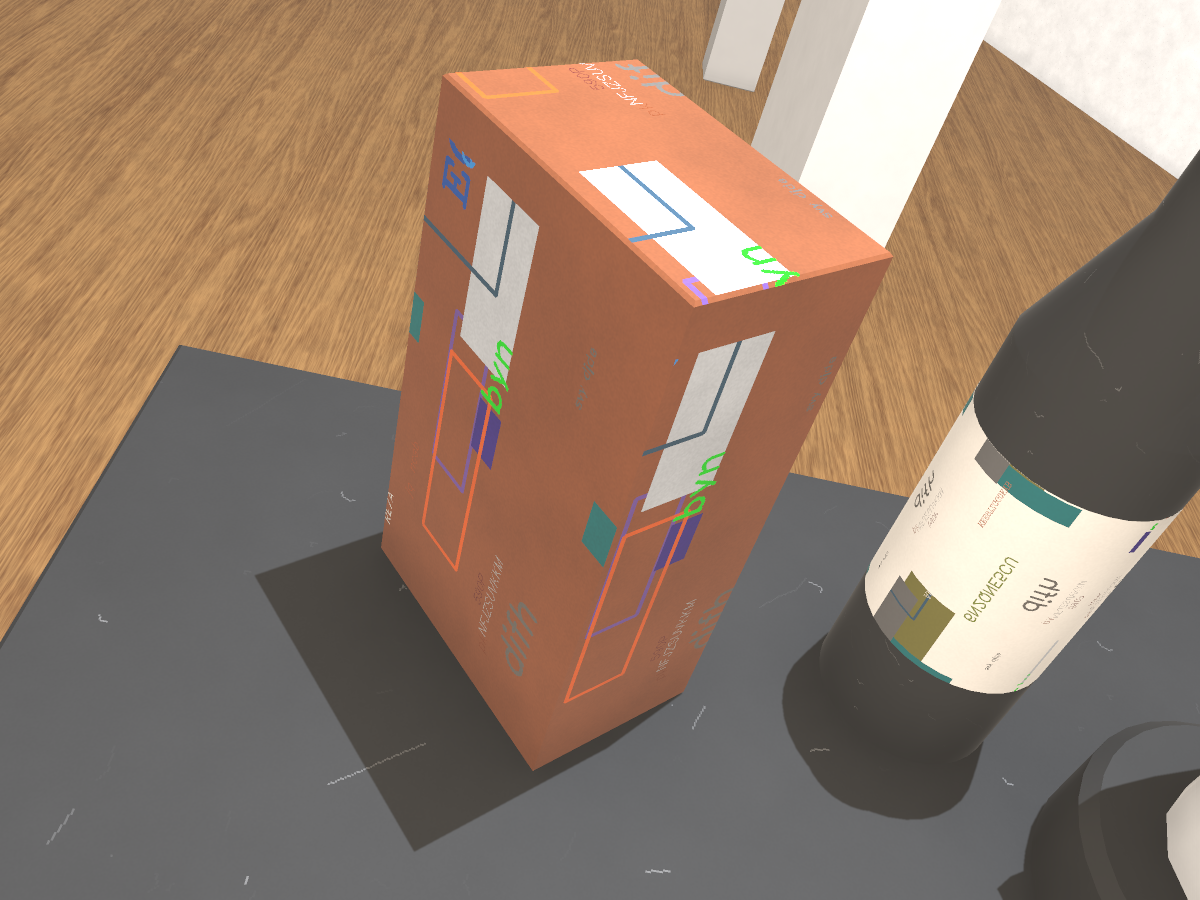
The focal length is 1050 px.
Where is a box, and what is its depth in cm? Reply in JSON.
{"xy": [603, 384], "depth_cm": 22.2}
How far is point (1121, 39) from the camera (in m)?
3.472
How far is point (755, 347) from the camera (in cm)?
21.6
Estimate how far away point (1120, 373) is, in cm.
24.2
